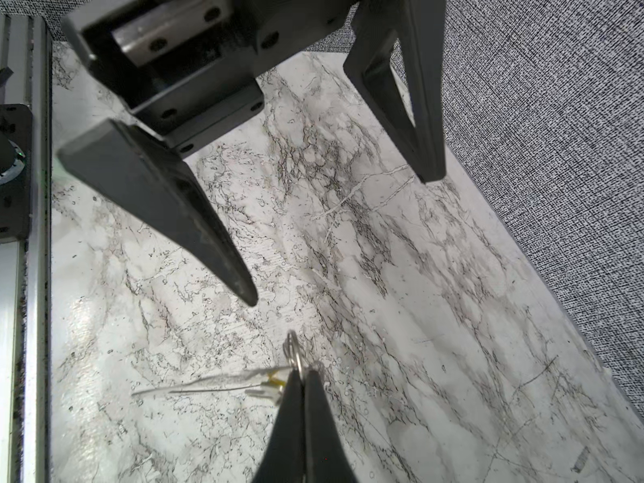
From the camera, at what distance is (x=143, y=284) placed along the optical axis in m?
0.31

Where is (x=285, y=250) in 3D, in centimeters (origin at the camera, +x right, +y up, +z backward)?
(-5.3, -1.1, -38.3)

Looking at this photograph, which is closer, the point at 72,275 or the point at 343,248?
the point at 72,275

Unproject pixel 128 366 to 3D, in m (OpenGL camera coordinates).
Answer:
(-0.199, -0.120, -0.271)

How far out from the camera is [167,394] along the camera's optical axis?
27.3 cm

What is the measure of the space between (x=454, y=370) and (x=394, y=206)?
24.9cm

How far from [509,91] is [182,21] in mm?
637

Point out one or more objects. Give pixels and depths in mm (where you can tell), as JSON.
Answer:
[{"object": "small silver ring", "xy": [294, 353]}, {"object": "marble worktop", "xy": [454, 334], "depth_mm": 408}]

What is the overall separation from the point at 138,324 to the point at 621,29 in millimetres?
733

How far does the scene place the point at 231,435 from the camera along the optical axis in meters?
0.28

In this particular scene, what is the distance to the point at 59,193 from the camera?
0.32m

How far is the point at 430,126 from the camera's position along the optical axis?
0.371 feet

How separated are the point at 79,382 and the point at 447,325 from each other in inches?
17.63

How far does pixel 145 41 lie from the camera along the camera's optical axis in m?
0.08

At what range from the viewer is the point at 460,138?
627mm

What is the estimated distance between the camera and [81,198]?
1.069 ft

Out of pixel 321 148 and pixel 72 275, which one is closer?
pixel 72 275

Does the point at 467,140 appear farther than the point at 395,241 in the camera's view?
Yes
